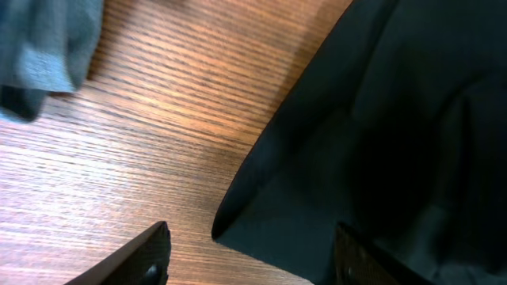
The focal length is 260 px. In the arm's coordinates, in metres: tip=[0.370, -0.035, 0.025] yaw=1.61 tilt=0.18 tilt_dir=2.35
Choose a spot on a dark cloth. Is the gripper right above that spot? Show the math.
Dark cloth: pixel (377, 157)
Where the gripper would land: (242, 186)
Error right in the picture ≈ 0.073 m
Error up in the picture ≈ 0.012 m
Picture right, in the arm's axes = (cos(yaw), sin(yaw)) = (cos(1.61), sin(1.61)) = (-0.039, 0.999)
Picture up, in the arm's axes = (-sin(yaw), cos(yaw)) = (-0.999, -0.039)
Move = error right · picture right + error up · picture up = 0.073 · (-0.039, 0.999) + 0.012 · (-0.999, -0.039) = (-0.015, 0.072) m
Goal = tip + move = (0.370, -0.035) + (-0.015, 0.072) = (0.355, 0.037) m
Length of the move = √((-0.015)² + 0.072²) = 0.074 m
Lined up (within 0.02 m)? 0.074 ≥ 0.02, so no
